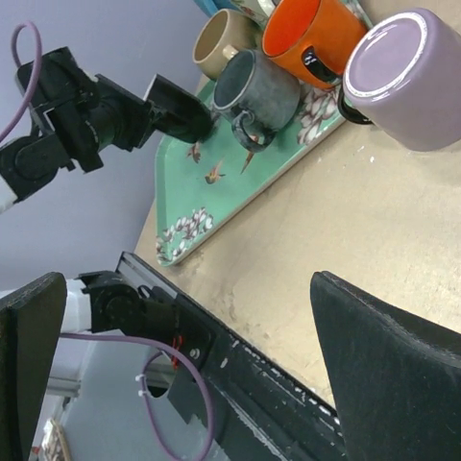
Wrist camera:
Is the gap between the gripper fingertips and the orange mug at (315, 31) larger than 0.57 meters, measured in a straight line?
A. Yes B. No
B.
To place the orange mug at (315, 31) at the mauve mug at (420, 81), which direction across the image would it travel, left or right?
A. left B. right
B.
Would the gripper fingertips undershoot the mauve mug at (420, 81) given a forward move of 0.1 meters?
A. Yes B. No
A.
